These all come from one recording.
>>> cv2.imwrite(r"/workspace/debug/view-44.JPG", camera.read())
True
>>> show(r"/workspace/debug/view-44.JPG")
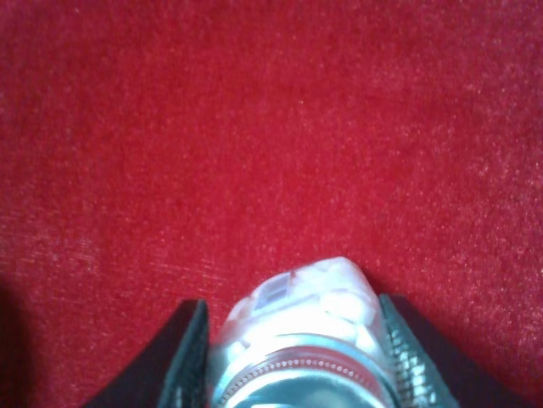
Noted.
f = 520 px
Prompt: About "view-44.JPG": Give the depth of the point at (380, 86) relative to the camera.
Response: 16.7cm

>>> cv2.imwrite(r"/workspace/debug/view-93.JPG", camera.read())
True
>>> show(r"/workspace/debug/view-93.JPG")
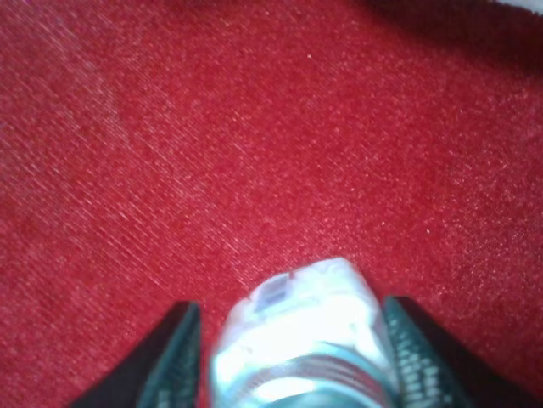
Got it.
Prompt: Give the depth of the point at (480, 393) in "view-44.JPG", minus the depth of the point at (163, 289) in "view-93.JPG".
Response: -9.1cm

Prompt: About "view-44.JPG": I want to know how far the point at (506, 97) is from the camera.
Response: 16.7cm

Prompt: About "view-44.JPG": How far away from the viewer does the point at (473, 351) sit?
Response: 16.4cm

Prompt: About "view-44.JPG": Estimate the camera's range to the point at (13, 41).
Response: 16.7cm

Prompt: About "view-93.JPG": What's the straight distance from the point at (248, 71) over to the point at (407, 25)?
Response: 4.9cm

